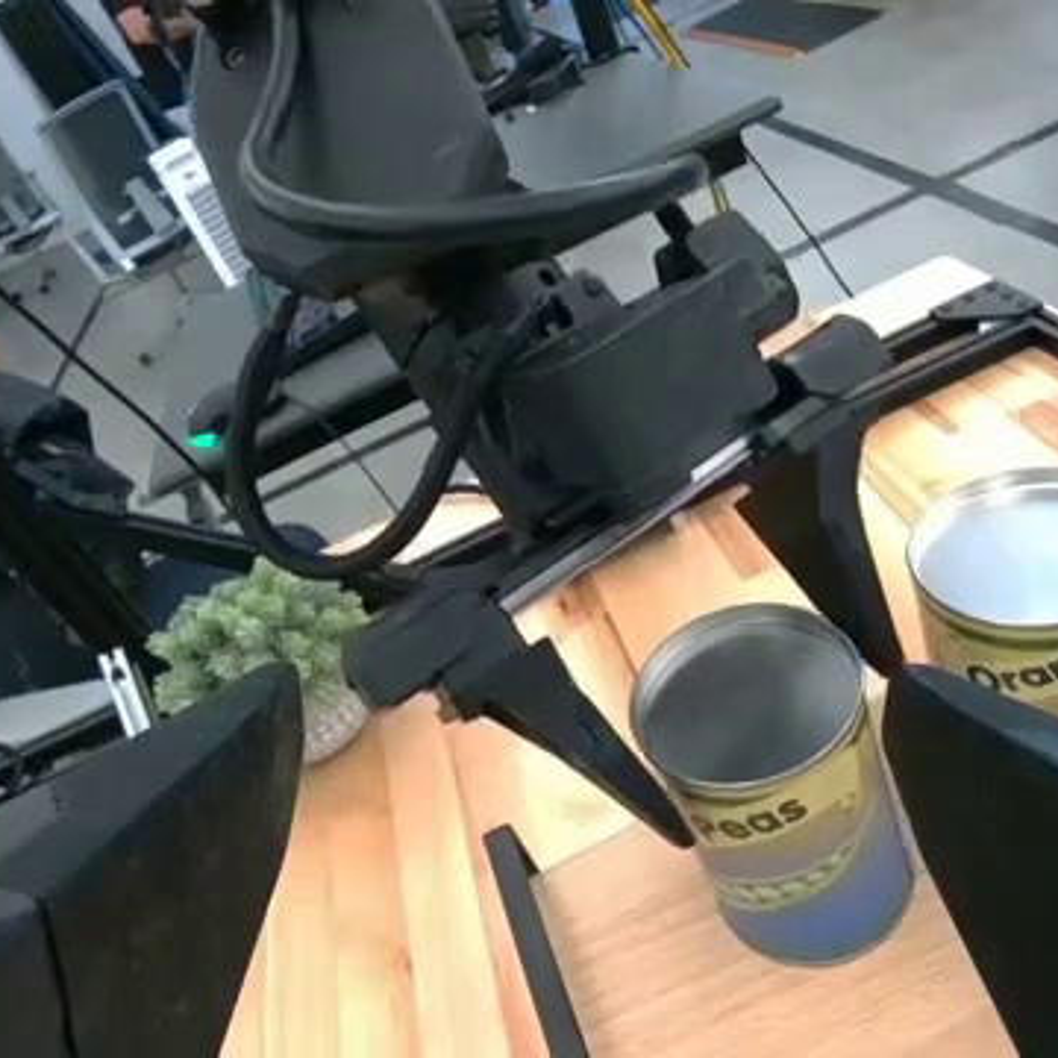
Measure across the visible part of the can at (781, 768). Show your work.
Actual size ≈ 11.7 cm
Edge pixels: (707, 615), (869, 948)
Size in pixels = √((869 − 707)² + (948 − 615)²) = 370 px
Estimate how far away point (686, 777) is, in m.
0.264
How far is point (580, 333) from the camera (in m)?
0.234
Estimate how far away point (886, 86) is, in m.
3.437
